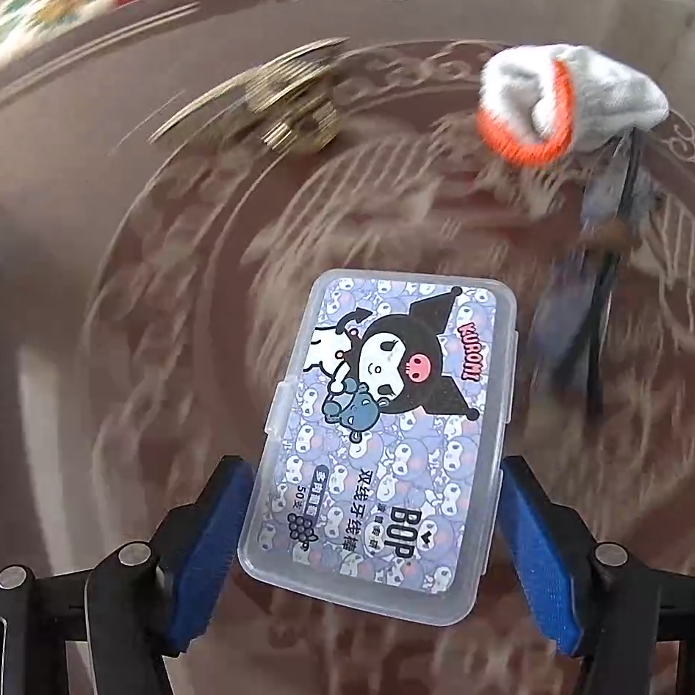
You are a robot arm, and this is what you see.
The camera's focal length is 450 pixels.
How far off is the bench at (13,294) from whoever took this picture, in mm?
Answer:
173 mm.
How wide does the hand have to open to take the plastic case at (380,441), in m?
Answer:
0.060 m.
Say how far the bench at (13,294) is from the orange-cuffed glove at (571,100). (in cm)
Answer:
26.3 cm.
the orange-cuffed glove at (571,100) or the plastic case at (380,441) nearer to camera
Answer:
The plastic case.
